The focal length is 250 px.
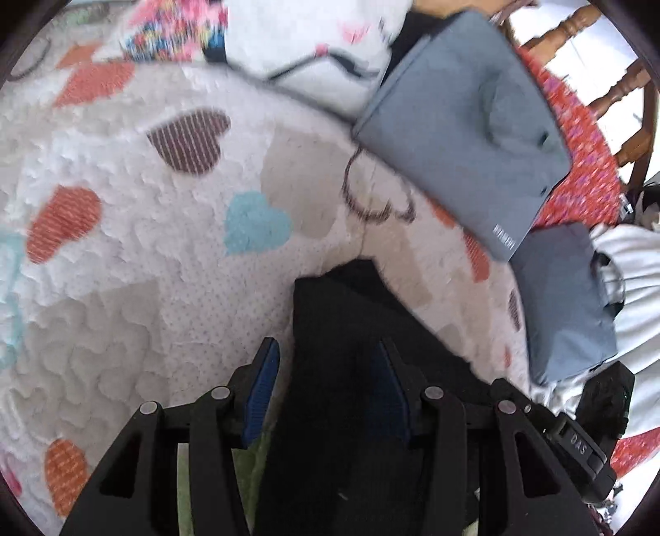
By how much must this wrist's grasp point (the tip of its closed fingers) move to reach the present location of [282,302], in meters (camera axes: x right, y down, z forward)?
(-0.030, -0.018, 0.033)

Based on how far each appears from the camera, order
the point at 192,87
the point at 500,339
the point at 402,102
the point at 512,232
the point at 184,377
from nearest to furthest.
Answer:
the point at 184,377 → the point at 192,87 → the point at 402,102 → the point at 500,339 → the point at 512,232

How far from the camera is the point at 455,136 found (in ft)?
0.872

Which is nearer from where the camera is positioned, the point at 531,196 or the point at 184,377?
the point at 184,377

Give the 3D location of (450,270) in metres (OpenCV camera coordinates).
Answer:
(0.148, -0.008, 0.285)

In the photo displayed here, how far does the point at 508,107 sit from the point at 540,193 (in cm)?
19.1

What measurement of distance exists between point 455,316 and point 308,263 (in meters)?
0.181

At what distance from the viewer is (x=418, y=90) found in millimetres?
228

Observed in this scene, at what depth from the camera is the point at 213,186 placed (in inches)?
6.54

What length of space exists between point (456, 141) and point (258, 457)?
0.384 m

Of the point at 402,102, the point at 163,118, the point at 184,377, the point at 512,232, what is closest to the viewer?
the point at 184,377

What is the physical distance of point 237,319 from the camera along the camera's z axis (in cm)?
14.4

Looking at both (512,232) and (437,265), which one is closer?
(437,265)

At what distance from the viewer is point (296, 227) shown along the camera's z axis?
19.3 centimetres

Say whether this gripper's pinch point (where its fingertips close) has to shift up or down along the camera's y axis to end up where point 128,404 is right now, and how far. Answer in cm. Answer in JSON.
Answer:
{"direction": "down", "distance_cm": 3.3}

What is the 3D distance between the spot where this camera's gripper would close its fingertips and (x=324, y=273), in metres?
0.069

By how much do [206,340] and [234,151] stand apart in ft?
0.495

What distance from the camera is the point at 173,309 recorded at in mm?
125

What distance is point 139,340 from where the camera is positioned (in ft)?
0.355

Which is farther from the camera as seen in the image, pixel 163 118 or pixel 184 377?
pixel 163 118

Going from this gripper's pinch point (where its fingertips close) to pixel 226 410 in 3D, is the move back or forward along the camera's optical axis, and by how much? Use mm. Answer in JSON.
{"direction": "back", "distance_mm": 63}

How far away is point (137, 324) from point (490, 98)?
0.434m

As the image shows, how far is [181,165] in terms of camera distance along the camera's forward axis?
15.4cm

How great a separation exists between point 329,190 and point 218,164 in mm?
102

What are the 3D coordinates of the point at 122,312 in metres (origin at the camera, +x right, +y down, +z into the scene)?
(-0.116, 0.020, 0.107)

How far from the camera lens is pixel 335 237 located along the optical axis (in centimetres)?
20.8

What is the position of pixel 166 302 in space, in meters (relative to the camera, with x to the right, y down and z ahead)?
(-0.094, 0.014, 0.125)
